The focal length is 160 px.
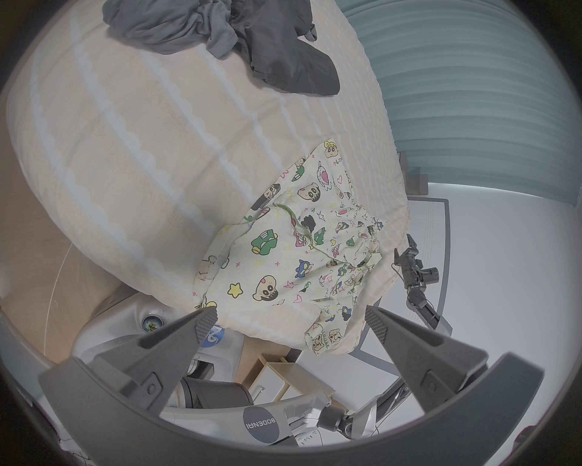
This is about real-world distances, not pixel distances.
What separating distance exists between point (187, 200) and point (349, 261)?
45.3cm

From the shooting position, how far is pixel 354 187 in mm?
464

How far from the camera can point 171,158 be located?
14.2 centimetres

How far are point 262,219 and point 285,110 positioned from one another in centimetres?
21.0

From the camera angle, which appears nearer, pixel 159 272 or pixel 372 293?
pixel 159 272

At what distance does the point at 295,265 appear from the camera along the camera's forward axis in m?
0.296

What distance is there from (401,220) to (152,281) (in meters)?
1.085

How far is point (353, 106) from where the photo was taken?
17.43 inches

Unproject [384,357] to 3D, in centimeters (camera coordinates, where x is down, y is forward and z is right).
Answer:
(74.5, 69.7, 56.7)

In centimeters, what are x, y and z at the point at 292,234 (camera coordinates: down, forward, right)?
(0.3, 27.4, 0.3)

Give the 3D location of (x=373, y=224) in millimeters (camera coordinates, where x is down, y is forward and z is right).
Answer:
(-34, 585, 335)

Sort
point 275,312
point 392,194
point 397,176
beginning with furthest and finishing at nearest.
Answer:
point 397,176 > point 392,194 > point 275,312

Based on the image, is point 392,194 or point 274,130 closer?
point 274,130

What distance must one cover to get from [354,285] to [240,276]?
1.490ft

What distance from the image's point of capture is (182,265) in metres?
0.168

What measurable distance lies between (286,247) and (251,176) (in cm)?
13.0

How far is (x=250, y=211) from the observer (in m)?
0.223

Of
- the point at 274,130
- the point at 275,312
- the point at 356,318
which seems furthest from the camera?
the point at 356,318

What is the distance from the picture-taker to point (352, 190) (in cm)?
43.4

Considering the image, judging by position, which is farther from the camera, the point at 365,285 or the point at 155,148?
the point at 365,285

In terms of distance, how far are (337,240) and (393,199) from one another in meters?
0.712

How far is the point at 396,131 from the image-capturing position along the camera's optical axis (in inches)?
45.53

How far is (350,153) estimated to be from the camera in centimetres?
43.2
